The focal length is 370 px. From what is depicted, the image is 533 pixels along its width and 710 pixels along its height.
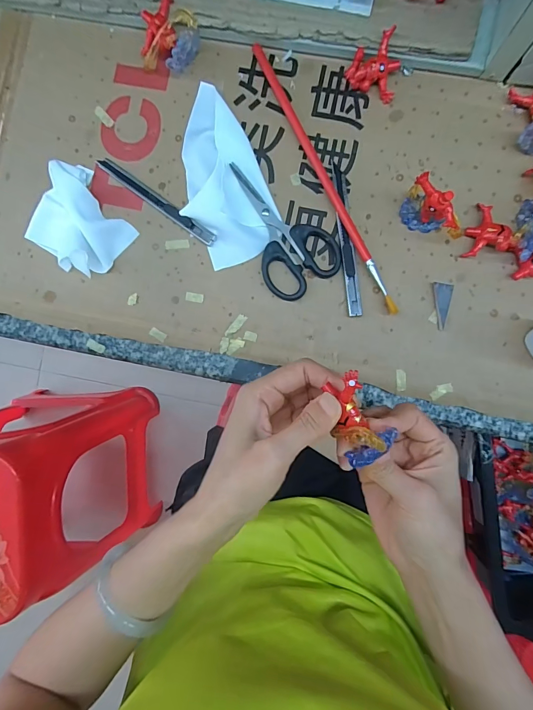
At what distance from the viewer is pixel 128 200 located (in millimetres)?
330

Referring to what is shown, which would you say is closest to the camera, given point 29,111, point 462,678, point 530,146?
point 462,678

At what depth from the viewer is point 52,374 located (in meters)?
1.147

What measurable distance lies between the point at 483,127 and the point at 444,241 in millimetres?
104

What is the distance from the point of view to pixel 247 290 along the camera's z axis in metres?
0.325

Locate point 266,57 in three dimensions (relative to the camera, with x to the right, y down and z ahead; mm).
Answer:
(0, -263, 325)

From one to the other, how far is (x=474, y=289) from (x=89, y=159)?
35.9cm

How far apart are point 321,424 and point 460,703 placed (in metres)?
0.223

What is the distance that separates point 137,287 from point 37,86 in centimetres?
21.1

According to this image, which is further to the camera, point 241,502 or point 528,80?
point 528,80

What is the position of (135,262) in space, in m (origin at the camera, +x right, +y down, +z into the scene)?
(-0.117, -0.083, 0.330)

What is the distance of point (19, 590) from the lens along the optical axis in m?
0.617

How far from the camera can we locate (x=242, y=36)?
12.49 inches

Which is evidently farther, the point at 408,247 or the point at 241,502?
the point at 408,247

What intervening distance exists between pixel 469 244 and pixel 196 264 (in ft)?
0.778

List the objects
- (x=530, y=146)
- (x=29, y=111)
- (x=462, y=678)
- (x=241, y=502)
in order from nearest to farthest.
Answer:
(x=241, y=502) → (x=462, y=678) → (x=530, y=146) → (x=29, y=111)

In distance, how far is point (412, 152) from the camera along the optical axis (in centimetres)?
32.0

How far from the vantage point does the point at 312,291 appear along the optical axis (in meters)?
0.322

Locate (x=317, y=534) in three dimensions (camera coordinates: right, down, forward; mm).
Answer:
(50, 175, 359)

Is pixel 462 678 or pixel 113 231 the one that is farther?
pixel 113 231

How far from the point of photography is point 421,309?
0.317 meters

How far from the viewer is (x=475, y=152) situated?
1.042 feet

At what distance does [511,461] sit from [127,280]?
1.876 feet
